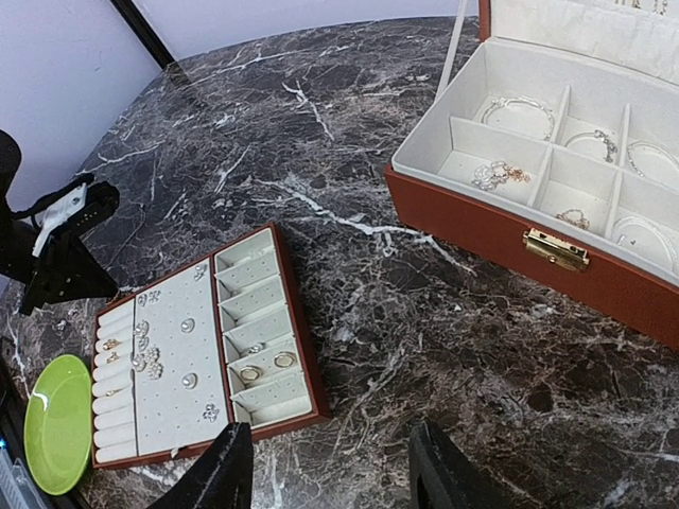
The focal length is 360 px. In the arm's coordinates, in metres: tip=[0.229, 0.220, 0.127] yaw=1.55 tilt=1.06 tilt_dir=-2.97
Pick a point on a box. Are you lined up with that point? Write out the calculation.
Box: pixel (206, 350)
Where the gripper would land if it went straight down: (399, 451)
Offset right in the image ~ -0.128 m
Offset up in the image ~ 0.069 m
Image right, in the arm's axes = (cos(yaw), sin(yaw)) = (cos(1.55), sin(1.55)) = (0.021, 1.000)
Image up, in the arm's axes = (-sin(yaw), cos(yaw)) = (-1.000, 0.021)
Move = offset right * image right + offset up * image up = -0.128 * (0.021, 1.000) + 0.069 * (-1.000, 0.021) = (-0.072, -0.127) m
Target = tip + move = (0.229, 0.220) + (-0.072, -0.127) = (0.157, 0.093) m
Distance to move = sqrt((-0.072)**2 + (-0.127)**2) = 0.146 m
Lined up (within 0.02 m)? 0.146 >= 0.02, so no
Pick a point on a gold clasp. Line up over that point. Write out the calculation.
Gold clasp: pixel (550, 248)
Where the gripper would land if it went straight down: (399, 451)
Offset right in the image ~ 0.097 m
Offset up in the image ~ 0.084 m
Image right, in the arm's axes = (cos(yaw), sin(yaw)) = (cos(1.55), sin(1.55)) = (0.021, 1.000)
Image up, in the arm's axes = (-sin(yaw), cos(yaw)) = (-1.000, 0.021)
Move = offset right * image right + offset up * image up = 0.097 * (0.021, 1.000) + 0.084 * (-1.000, 0.021) = (-0.082, 0.099) m
Target = tip + move = (0.229, 0.220) + (-0.082, 0.099) = (0.147, 0.319) m
Distance to move = sqrt((-0.082)**2 + 0.099**2) = 0.129 m
Lined up already (within 0.02 m)? 0.129 >= 0.02, so no
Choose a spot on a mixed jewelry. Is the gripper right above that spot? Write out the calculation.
Mixed jewelry: pixel (499, 103)
Where the gripper would land if it went straight down: (399, 451)
Offset right in the image ~ 0.127 m
Offset up in the image ~ 0.263 m
Image right, in the arm's axes = (cos(yaw), sin(yaw)) = (cos(1.55), sin(1.55)) = (0.021, 1.000)
Image up, in the arm's axes = (-sin(yaw), cos(yaw)) = (-1.000, 0.021)
Move = offset right * image right + offset up * image up = 0.127 * (0.021, 1.000) + 0.263 * (-1.000, 0.021) = (-0.260, 0.133) m
Target = tip + move = (0.229, 0.220) + (-0.260, 0.133) = (-0.031, 0.353) m
Distance to move = sqrt((-0.260)**2 + 0.133**2) = 0.292 m
Lined up (within 0.02 m)? 0.292 >= 0.02, so no
